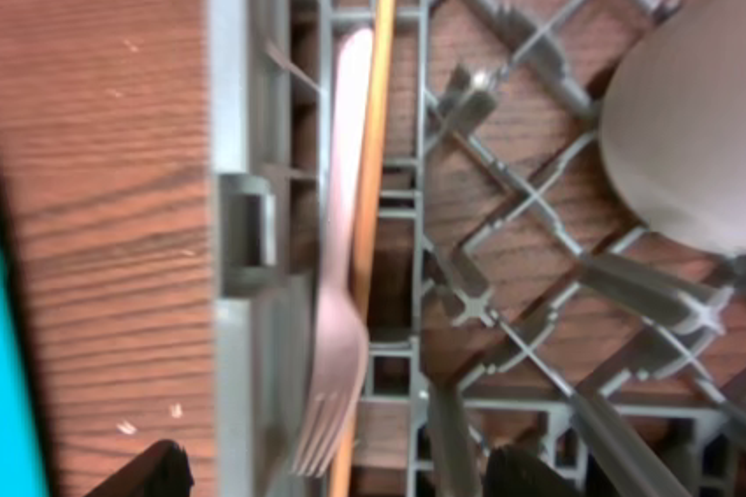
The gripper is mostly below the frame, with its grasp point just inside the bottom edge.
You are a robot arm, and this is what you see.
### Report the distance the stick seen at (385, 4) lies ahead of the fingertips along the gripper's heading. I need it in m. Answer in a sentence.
For the fingertips to be even with the stick seen at (385, 4), the arm must advance 0.139 m.

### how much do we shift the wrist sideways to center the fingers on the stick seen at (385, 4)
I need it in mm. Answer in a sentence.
The off-center distance of the stick seen at (385, 4) from the gripper centerline is 16 mm right.

